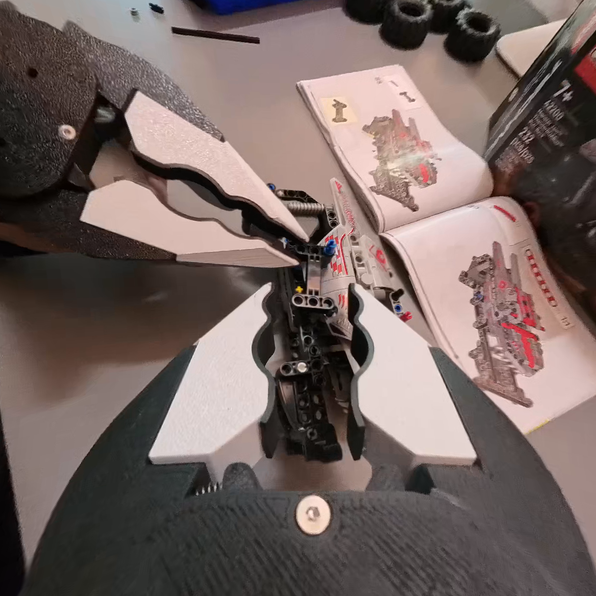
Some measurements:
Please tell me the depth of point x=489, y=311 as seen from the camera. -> around 237 millimetres
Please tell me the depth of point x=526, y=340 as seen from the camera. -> around 230 millimetres
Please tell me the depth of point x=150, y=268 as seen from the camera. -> around 241 millimetres
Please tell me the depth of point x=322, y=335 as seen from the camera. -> around 170 millimetres
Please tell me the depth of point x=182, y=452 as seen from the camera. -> around 63 millimetres
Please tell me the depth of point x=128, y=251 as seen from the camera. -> around 139 millimetres
